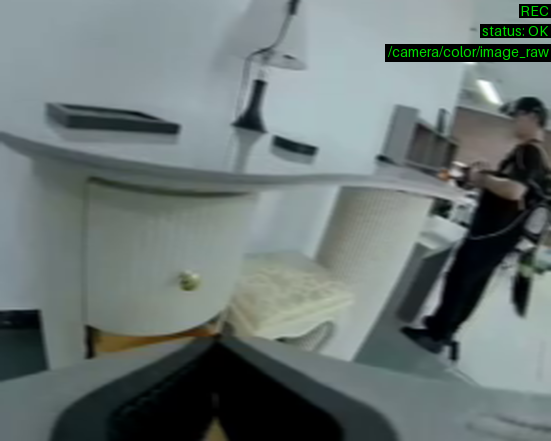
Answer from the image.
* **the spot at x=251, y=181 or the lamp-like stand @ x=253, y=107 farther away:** the lamp-like stand @ x=253, y=107
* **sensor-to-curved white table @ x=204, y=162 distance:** 25.4 centimeters
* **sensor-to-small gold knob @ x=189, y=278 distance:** 35.4 centimeters
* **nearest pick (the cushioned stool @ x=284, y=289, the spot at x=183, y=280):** the spot at x=183, y=280
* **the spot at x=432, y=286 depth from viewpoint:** 195.2 centimeters
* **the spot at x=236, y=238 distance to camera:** 41.5 centimeters
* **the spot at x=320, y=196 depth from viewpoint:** 132.2 centimeters
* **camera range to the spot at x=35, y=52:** 45.9 centimeters
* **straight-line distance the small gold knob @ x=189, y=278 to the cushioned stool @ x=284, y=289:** 39.1 centimeters
